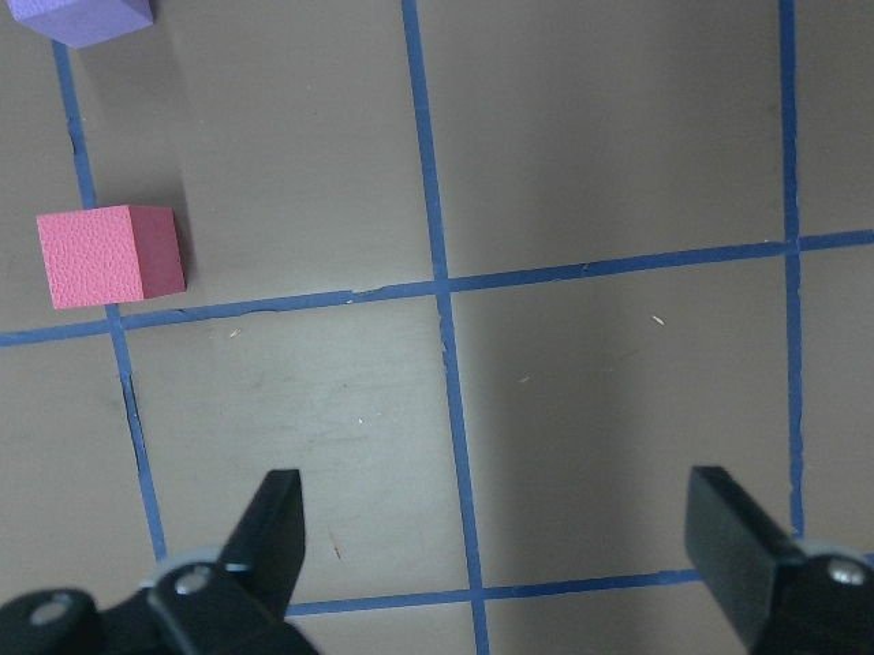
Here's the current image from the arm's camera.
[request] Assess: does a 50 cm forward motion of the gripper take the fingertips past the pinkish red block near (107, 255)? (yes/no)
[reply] Yes.
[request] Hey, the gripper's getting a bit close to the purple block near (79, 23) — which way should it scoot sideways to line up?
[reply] left
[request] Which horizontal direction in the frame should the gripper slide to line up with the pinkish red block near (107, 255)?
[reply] left
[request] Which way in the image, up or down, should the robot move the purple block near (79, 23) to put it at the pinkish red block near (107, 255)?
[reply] down
